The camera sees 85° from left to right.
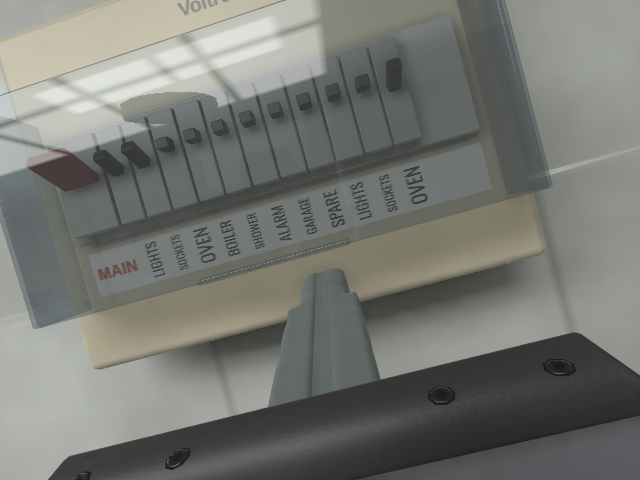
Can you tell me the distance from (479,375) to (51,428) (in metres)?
0.416

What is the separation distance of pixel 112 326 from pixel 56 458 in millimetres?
201

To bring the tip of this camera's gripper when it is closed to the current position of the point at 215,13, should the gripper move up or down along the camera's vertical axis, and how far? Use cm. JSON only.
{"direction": "up", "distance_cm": 17.4}

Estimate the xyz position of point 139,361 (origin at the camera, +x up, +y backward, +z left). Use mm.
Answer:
(-111, -321, 165)

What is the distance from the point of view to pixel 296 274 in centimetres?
23.2

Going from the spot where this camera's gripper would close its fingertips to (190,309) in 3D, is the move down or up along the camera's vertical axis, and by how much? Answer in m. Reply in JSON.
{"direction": "down", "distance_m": 0.020}

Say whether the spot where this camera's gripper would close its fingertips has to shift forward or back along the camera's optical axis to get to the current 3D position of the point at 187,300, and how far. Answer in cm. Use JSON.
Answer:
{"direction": "forward", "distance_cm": 5.4}

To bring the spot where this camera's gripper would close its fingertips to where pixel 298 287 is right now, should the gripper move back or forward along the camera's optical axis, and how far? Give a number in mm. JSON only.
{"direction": "forward", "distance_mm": 49}

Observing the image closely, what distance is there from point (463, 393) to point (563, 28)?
34.2 centimetres

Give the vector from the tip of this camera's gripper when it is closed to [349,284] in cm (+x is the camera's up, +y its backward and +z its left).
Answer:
(-0.2, -4.6, -1.5)

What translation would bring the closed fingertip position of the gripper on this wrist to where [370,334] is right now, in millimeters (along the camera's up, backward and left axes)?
(-55, -122, -40)

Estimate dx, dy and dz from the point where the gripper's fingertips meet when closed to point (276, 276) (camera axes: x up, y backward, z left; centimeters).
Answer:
(0.3, -4.9, 3.3)

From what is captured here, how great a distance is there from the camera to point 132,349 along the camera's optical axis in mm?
242

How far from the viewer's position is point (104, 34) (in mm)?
233

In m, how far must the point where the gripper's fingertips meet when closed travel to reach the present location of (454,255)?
0.093

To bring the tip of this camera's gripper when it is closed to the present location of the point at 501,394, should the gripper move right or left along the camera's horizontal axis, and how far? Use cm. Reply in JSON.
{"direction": "right", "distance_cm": 2.6}

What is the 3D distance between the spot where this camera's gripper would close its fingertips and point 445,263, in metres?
0.088

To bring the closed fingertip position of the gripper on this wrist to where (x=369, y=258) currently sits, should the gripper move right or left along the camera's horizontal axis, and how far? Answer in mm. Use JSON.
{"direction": "right", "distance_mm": 28}

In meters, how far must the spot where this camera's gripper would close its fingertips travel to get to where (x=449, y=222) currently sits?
0.096

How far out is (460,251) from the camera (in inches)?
8.83
